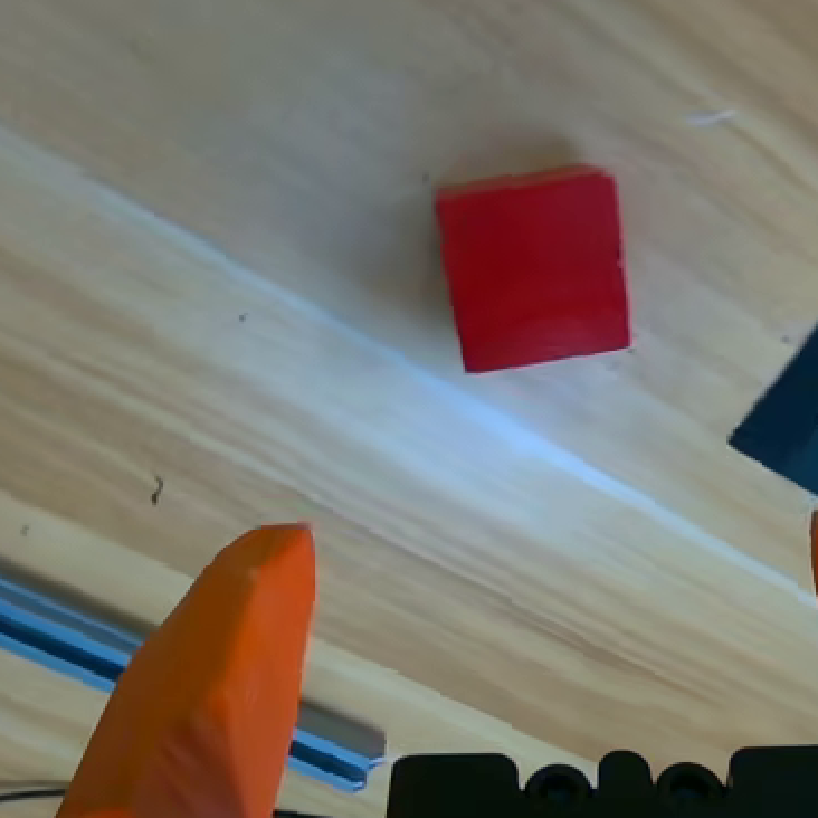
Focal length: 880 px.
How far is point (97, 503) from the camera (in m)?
0.252
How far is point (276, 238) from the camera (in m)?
0.228
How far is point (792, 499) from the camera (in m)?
0.272
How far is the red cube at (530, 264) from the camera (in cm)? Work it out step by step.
Actual size ~ 4.1 cm
Opposite edges: (445, 279), (623, 249)
Size in pixels = sqrt((623 - 445)**2 + (279 - 249)**2) = 181 px
Distance from the camera = focal length * actual size / size in pixels = 880 * 4.1 / 181 = 19.9 cm
